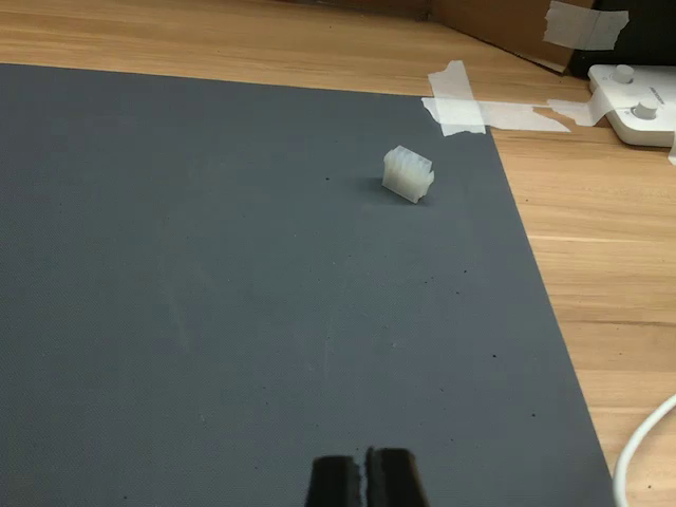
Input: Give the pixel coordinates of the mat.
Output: 233,297
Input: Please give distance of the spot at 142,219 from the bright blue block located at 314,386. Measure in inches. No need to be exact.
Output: I can't see the bright blue block here.
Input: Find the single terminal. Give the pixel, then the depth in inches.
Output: 409,174, 14 inches
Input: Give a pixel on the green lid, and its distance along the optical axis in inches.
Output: There isn't a green lid in this view.
